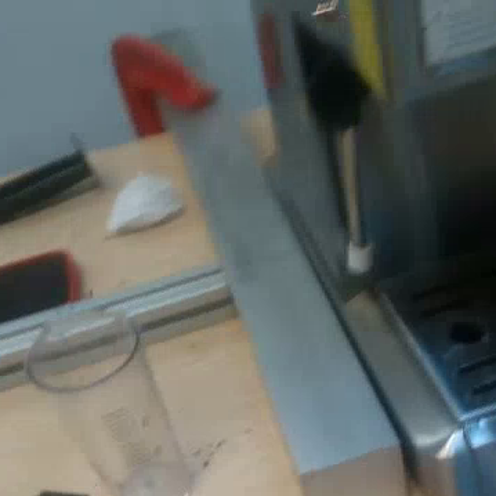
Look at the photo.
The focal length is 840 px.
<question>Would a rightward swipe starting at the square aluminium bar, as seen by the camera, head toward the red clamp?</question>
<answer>no</answer>
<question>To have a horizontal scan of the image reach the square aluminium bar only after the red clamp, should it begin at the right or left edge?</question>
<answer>left</answer>
